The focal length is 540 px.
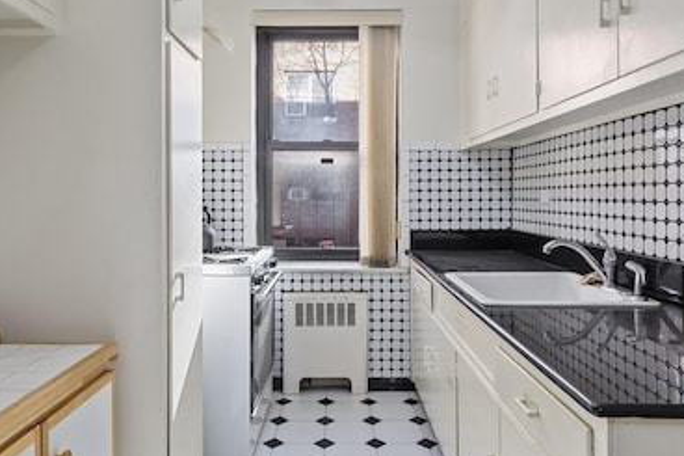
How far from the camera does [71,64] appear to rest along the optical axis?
1512 millimetres

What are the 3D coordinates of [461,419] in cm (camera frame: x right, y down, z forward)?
(42, 67, 195)

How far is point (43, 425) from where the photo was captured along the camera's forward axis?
112 centimetres

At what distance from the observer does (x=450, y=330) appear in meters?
2.12

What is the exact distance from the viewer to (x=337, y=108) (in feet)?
11.3

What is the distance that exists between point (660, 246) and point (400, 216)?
1.70m

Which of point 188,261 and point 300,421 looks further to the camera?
point 300,421

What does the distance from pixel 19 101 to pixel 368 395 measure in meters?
2.43

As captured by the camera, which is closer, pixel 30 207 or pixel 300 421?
pixel 30 207

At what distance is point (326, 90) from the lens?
3.44m

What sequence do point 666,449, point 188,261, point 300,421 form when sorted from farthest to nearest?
1. point 300,421
2. point 188,261
3. point 666,449

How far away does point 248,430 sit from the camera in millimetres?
2288

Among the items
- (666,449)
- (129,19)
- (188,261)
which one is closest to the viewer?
(666,449)

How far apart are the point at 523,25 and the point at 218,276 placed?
1604 mm

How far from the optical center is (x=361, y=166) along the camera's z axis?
10.7ft

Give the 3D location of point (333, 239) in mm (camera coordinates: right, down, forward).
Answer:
(-63, 69, 3509)

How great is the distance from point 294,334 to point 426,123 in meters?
1.50

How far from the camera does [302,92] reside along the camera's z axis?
3.44 meters

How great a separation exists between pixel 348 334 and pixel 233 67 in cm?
175

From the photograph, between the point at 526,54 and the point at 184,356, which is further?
the point at 526,54

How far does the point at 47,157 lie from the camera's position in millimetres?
1525

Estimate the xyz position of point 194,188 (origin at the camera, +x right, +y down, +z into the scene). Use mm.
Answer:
(-516, -137, 1846)

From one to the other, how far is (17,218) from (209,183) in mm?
1753
